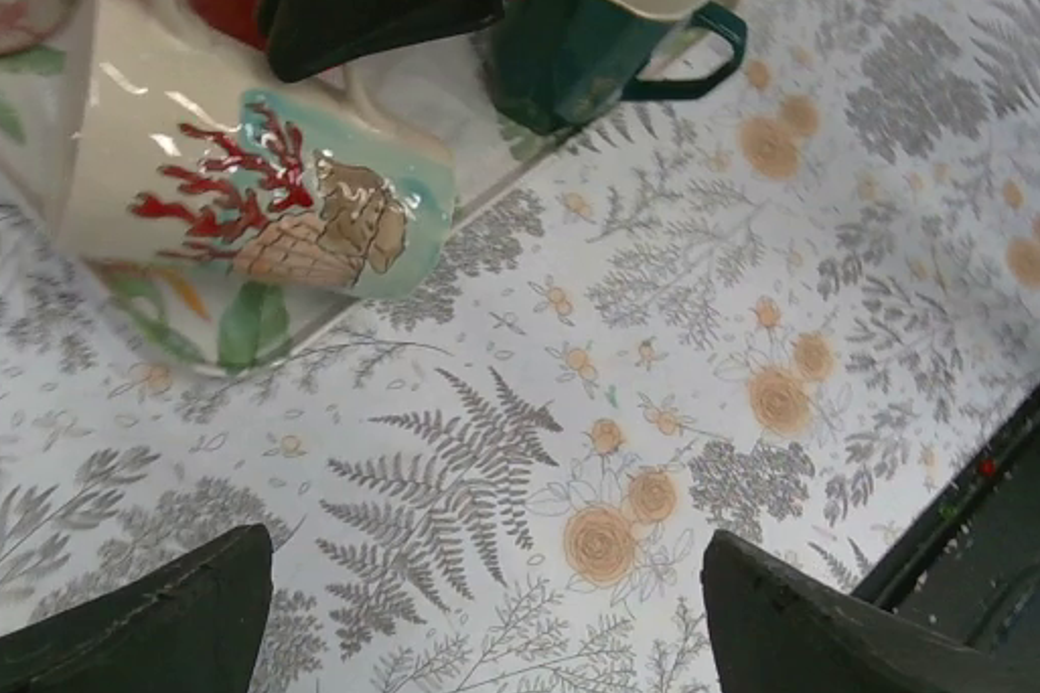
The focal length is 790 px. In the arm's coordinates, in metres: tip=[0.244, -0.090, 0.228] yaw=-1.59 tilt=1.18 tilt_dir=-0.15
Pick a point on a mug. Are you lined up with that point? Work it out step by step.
Mug: pixel (572, 45)
Where the gripper would land if lowered straight down: (332, 625)
Offset right in the image ~ 0.080 m
Offset up in the image ~ 0.262 m
Image right, in the arm's axes = (cos(yaw), sin(yaw)) = (cos(-1.59), sin(-1.59)) = (-0.019, -1.000)
Image up, in the arm's axes = (-sin(yaw), cos(yaw)) = (1.000, -0.019)
Move = offset right * image right + offset up * image up = 0.080 * (-0.019, -1.000) + 0.262 * (1.000, -0.019) = (0.260, -0.085) m
Target = tip + move = (0.244, -0.090) + (0.260, -0.085) = (0.504, -0.175) m
Length of the move = sqrt(0.260**2 + (-0.085)**2) = 0.274 m
Lined up (within 0.02 m)? 0.274 >= 0.02, so no
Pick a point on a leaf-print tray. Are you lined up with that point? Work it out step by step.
Leaf-print tray: pixel (5, 104)
Where the gripper would land if lowered straight down: (332, 625)
Offset right in the image ~ -0.165 m
Offset up in the image ~ 0.222 m
Image right, in the arm's axes = (cos(yaw), sin(yaw)) = (cos(-1.59), sin(-1.59)) = (-0.019, -1.000)
Image up, in the arm's axes = (-sin(yaw), cos(yaw)) = (1.000, -0.019)
Move = offset right * image right + offset up * image up = -0.165 * (-0.019, -1.000) + 0.222 * (1.000, -0.019) = (0.225, 0.161) m
Target = tip + move = (0.244, -0.090) + (0.225, 0.161) = (0.469, 0.071) m
Length of the move = sqrt(0.225**2 + 0.161**2) = 0.277 m
Lined up (within 0.02 m)? 0.277 >= 0.02, so no
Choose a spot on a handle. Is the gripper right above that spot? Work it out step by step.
Handle: pixel (716, 19)
Where the gripper would land if lowered straight down: (332, 625)
Offset right in the image ~ 0.143 m
Offset up in the image ~ 0.276 m
Image right, in the arm's axes = (cos(yaw), sin(yaw)) = (cos(-1.59), sin(-1.59)) = (-0.019, -1.000)
Image up, in the arm's axes = (-sin(yaw), cos(yaw)) = (1.000, -0.019)
Move = offset right * image right + offset up * image up = 0.143 * (-0.019, -1.000) + 0.276 * (1.000, -0.019) = (0.273, -0.148) m
Target = tip + move = (0.244, -0.090) + (0.273, -0.148) = (0.517, -0.238) m
Length of the move = sqrt(0.273**2 + (-0.148)**2) = 0.311 m
Lined up (within 0.02 m)? 0.311 >= 0.02, so no
